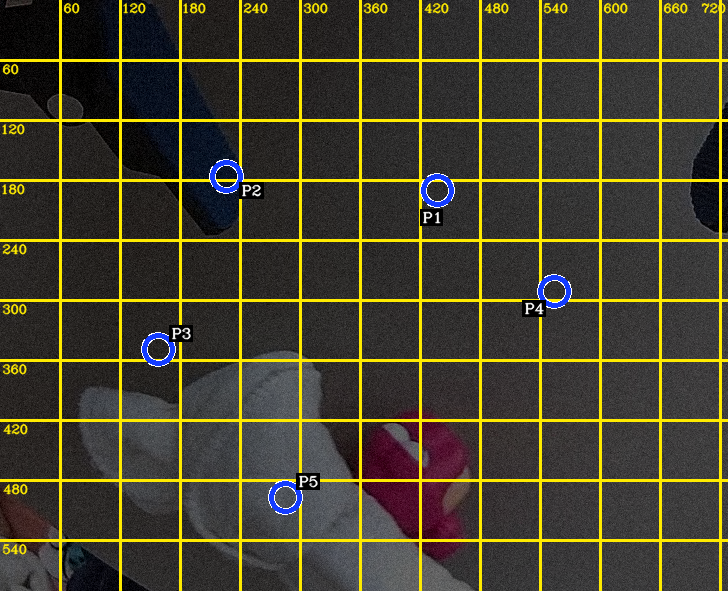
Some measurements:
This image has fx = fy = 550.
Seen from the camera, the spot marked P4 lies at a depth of 0.17 meters.
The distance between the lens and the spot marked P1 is 0.17 meters.
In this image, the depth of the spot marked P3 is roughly 0.21 meters.
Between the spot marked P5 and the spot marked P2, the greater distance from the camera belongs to the spot marked P5.
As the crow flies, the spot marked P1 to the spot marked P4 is 0.05 meters.
